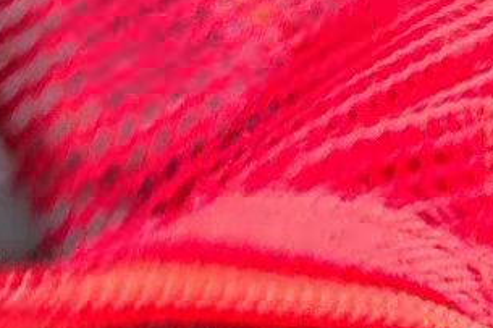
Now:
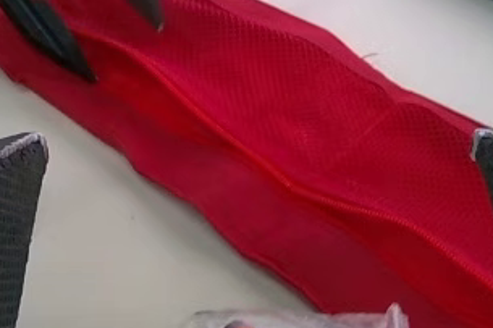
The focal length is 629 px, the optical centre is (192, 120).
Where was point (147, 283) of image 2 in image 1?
out of view
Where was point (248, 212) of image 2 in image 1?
out of view
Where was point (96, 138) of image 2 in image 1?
out of view
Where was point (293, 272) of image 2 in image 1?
out of view
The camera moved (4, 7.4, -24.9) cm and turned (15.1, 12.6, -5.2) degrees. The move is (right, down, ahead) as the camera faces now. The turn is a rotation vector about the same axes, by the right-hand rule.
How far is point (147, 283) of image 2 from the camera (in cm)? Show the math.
Match in image 1: out of view, so can't triangulate
Depth ≈ 24.1 cm
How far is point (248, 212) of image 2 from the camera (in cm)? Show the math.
Match in image 1: out of view, so can't triangulate
Depth ≈ 26.5 cm
